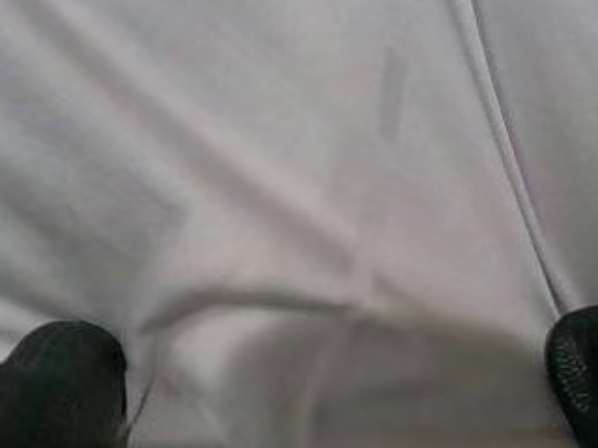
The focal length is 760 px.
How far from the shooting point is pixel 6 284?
0.326ft

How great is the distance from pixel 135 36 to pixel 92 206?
0.069 feet

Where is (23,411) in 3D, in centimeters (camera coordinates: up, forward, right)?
(-1.8, 7.3, -2.7)

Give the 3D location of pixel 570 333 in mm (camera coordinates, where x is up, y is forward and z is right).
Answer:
(-14, 92, 34)

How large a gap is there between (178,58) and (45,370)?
39 mm

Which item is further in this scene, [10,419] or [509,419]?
[509,419]

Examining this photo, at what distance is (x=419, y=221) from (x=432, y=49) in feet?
0.068

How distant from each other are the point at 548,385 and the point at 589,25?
0.044m

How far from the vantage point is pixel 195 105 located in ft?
0.303

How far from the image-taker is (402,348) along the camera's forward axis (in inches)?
3.73

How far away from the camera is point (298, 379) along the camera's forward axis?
0.095m

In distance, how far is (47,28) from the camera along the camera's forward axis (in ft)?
0.297

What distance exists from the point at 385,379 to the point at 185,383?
25 mm

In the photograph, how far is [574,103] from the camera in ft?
0.295

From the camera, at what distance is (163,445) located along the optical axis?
0.323 feet

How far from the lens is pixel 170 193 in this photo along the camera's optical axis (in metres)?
0.094

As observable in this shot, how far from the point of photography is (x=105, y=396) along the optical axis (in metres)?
0.086

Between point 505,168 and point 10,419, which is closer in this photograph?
point 10,419

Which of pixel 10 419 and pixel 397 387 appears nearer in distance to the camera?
pixel 10 419

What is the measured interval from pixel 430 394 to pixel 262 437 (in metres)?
0.023

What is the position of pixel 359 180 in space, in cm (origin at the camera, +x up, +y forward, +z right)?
(0.5, 9.5, 0.8)
